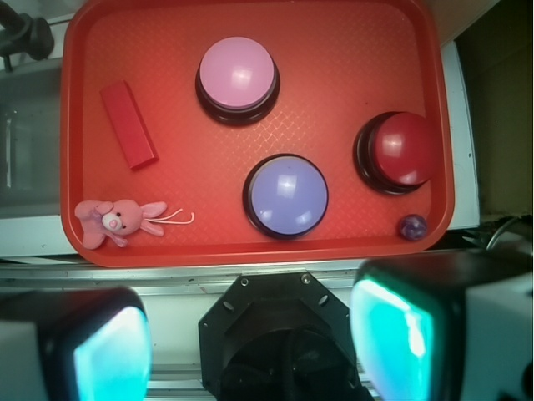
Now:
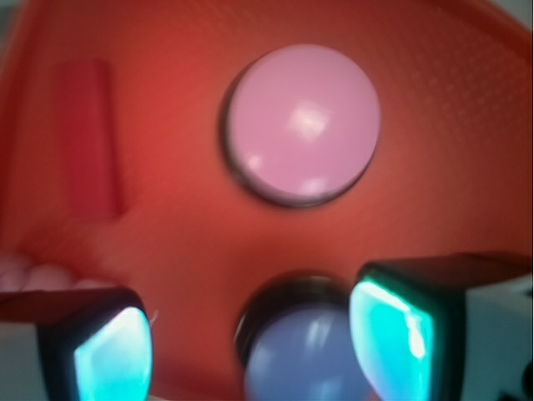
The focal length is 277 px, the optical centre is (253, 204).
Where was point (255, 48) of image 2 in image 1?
[206, 55]
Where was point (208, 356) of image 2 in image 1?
[229, 228]
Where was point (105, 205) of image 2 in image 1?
[149, 155]
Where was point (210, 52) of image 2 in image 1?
[183, 63]
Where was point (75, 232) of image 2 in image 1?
[133, 180]
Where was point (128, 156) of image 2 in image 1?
[153, 129]
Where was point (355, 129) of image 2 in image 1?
[265, 72]
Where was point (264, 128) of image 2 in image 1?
[220, 85]
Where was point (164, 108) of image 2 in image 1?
[166, 98]
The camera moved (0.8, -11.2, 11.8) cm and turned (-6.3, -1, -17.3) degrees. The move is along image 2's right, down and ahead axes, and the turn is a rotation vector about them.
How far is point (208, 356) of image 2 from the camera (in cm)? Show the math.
Match in image 1: (229, 228)
Lens distortion: small
Corrected for the turn = (229, 228) rotated by (6.3, 1, 17.3) degrees = (232, 190)
Parallax in y = 190 − 356 = -166 px
Pixels from centre = 190 − 204 = -14 px
Depth = (focal length × move down − pixels from centre × move ahead) ÷ parallax = (277 × (-11.2) − (-14) × 11.8) ÷ (-166) = (-3102.4 − (-165.2)) ÷ (-166) = -2937.2 ÷ (-166) = 17.7 cm
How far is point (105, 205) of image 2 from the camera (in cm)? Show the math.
Match in image 1: (149, 155)
Lens distortion: small
Corrected for the turn = (149, 155) rotated by (6.3, 1, 17.3) degrees = (176, 95)
Parallax in y = 95 − 205 = -110 px
Pixels from centre = 95 − 204 = -109 px
Depth = (focal length × move down − pixels from centre × move ahead) ÷ parallax = (277 × (-11.2) − (-109) × 11.8) ÷ (-110) = (-3102.4 − (-1286.2)) ÷ (-110) = -1816.2 ÷ (-110) = 16.5 cm
